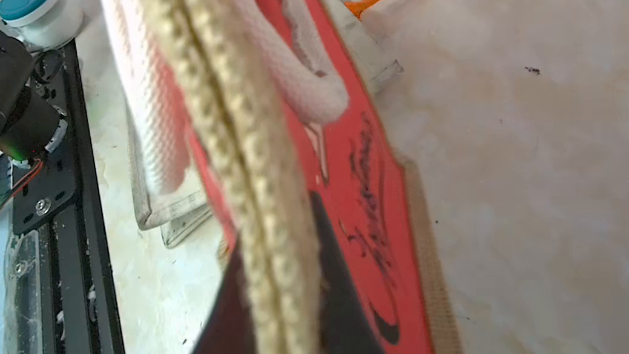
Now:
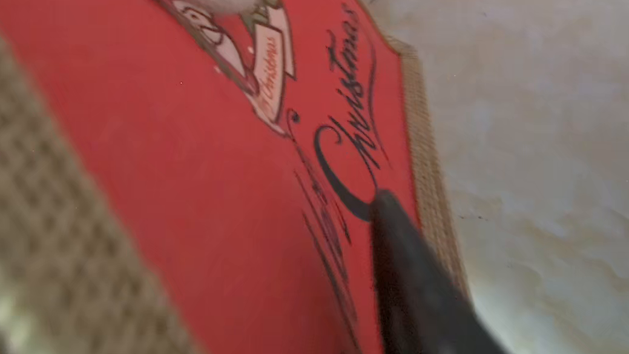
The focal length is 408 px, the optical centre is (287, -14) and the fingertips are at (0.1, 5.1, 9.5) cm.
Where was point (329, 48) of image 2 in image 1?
[350, 156]
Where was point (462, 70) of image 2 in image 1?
[472, 169]
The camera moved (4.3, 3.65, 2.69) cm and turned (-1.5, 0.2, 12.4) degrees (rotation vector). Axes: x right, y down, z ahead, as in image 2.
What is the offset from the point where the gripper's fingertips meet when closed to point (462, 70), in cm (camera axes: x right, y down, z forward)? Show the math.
In image 1: (472, 169)
Lens distortion: small, but non-square pixels can throw off triangulation
Depth: about 31.7 cm
Right of the camera: about 13.7 cm
Down from the camera: about 6.0 cm
From the fingertips = (right, down, depth) - fingertips = (13.7, 6.0, 31.7) - (0.1, 5.1, 9.5) = (13.6, 0.9, 22.2) cm
Between the fingers? no
